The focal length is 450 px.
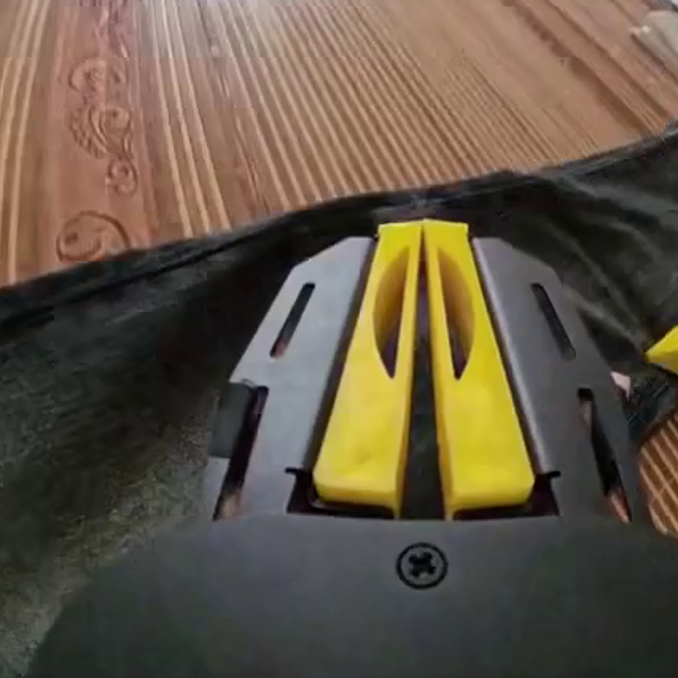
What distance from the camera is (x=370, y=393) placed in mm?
82

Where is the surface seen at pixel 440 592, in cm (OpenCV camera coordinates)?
(1.1, 3.2, 5.2)

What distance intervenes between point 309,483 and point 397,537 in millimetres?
20

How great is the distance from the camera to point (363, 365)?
0.281 feet

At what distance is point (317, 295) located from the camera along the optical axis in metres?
0.098

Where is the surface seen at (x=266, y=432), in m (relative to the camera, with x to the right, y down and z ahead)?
(-0.012, 0.016, 0.077)

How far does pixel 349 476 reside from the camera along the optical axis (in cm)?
7.1

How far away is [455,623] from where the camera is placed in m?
0.049

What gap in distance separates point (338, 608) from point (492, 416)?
0.133 feet

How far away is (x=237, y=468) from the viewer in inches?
2.99

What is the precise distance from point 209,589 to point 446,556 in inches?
1.19

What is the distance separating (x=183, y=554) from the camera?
0.058 meters

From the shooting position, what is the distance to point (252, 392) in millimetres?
83

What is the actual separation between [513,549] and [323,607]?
24 millimetres

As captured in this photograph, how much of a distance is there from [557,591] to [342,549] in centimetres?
2.7

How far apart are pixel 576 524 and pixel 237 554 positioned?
0.146 ft

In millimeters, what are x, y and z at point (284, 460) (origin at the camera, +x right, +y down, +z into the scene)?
(-9, 20, 73)

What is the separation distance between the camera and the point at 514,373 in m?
0.079
